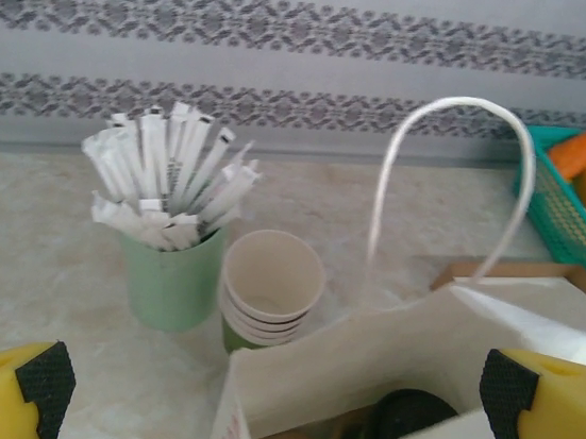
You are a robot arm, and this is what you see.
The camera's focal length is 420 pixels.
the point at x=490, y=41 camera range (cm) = 63.4
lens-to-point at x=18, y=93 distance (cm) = 56.0
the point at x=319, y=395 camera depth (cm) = 33.6
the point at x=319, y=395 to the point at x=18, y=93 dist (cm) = 56.1
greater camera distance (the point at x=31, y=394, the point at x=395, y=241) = point at x=395, y=241
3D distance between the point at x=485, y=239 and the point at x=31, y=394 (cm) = 68.5
